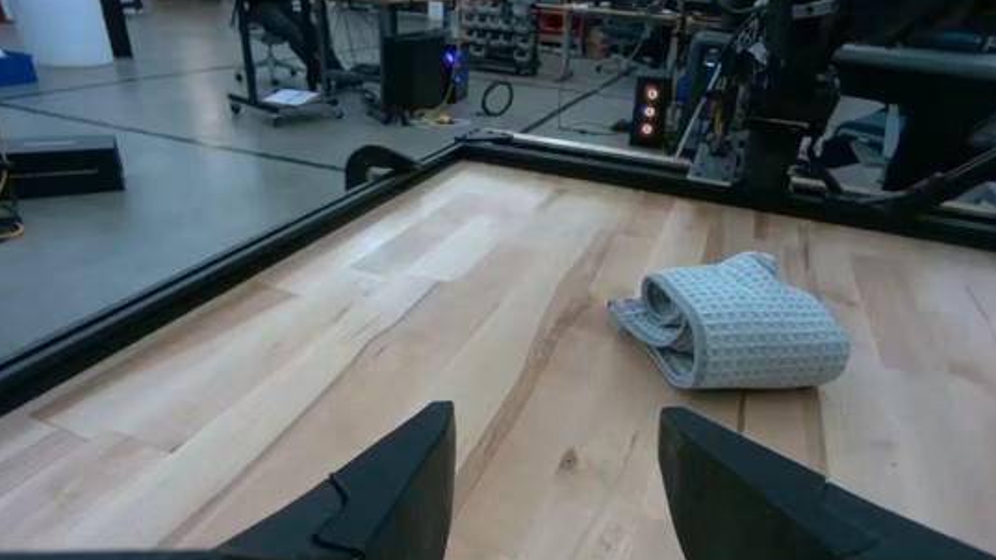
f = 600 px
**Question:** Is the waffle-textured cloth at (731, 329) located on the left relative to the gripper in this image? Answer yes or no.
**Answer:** No

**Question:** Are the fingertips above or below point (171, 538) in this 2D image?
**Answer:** Above

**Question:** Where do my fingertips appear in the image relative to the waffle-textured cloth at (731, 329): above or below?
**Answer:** Below

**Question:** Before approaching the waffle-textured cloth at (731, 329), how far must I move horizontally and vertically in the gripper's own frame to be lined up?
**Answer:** Right by 12.0 cm, down by 6.4 cm

